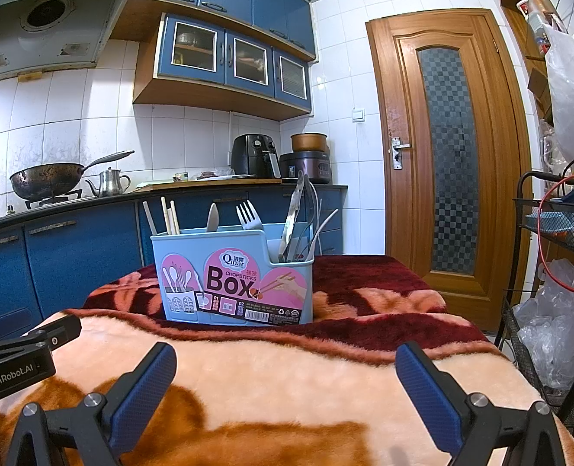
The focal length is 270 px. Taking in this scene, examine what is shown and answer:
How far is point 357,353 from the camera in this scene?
0.698 feet

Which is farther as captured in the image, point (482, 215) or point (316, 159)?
point (316, 159)

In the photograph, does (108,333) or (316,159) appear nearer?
(108,333)

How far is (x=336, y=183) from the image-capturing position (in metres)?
1.692

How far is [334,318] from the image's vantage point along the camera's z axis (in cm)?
31.9

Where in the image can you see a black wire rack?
[565,270]

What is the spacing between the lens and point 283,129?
1900mm

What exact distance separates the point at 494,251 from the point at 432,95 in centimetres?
88.3

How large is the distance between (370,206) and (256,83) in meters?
0.986

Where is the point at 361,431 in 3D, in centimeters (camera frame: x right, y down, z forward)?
(4.7, 11.9, 12.4)

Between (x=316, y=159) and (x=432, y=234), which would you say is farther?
(x=316, y=159)

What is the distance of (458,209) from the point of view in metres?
1.179

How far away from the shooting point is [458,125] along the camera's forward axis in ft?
3.610

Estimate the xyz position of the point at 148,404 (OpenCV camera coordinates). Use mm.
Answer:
(-50, 59, 70)

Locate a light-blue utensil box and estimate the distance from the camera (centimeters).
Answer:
(232, 283), 27.8 centimeters

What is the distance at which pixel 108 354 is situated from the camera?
0.674 ft

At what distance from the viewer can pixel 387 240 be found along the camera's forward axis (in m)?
1.438

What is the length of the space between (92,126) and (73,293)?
85.6 cm

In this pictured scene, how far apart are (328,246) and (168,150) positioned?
42.27 inches
